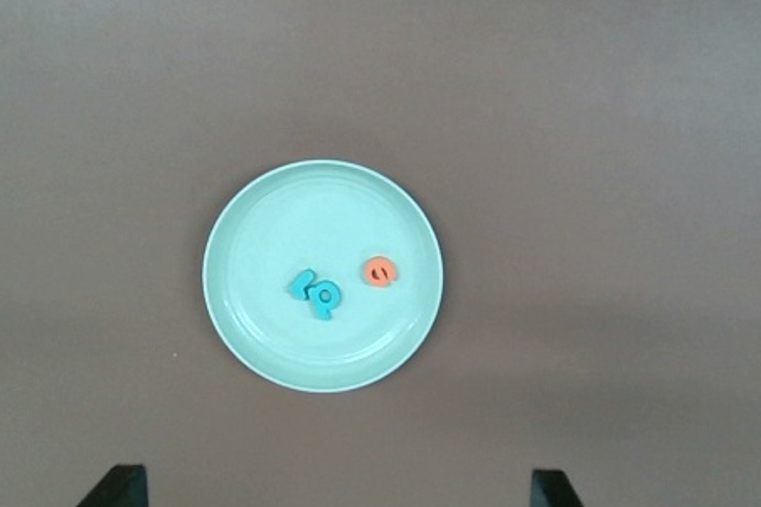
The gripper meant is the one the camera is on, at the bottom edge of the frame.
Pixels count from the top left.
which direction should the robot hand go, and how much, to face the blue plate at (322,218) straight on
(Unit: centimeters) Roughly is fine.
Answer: 4 centimetres left, then 4 centimetres up
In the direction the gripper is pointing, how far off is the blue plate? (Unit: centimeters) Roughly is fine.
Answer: ~39 centimetres
